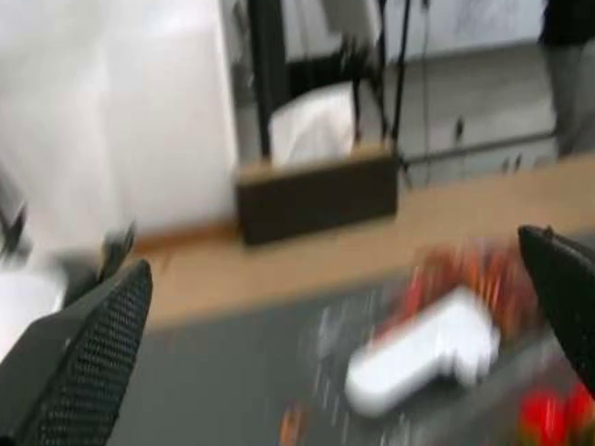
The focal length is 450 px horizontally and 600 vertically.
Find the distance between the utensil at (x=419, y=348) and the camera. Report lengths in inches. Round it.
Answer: 13
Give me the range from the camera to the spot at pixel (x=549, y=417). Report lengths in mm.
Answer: 265
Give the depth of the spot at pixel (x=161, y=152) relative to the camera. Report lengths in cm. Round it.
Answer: 64
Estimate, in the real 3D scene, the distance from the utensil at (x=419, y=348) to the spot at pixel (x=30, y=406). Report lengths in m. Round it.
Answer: 0.30
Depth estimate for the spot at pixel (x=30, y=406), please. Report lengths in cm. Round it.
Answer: 7
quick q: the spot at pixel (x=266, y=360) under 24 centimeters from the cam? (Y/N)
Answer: N.
